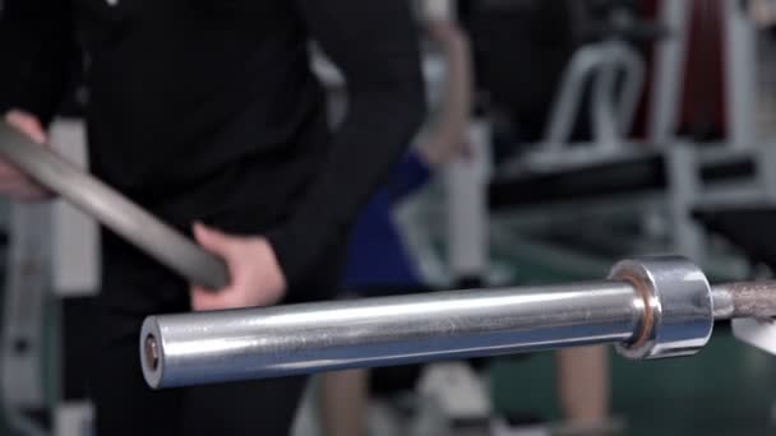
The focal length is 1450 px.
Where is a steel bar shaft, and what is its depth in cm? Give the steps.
Pixel: (383, 330)
Edges: (142, 353), (643, 307)
Apparent size = √((643 − 142)² + (353 − 307)²) = 503 px
Physical size ≈ 37.0 cm
Depth = focal length × physical size / apparent size = 1450 × 37.0 / 503 = 106.7 cm
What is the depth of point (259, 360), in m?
1.034
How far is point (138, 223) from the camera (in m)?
1.567
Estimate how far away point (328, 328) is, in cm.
105.2
